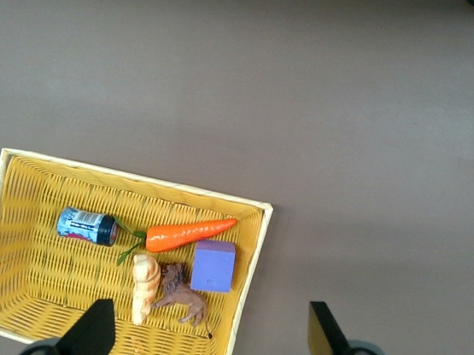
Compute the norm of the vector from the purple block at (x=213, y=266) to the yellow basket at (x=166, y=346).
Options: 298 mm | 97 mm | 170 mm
170 mm
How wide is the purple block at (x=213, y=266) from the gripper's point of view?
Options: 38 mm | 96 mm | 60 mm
60 mm
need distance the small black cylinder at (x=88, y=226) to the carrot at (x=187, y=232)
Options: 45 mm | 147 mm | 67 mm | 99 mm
147 mm
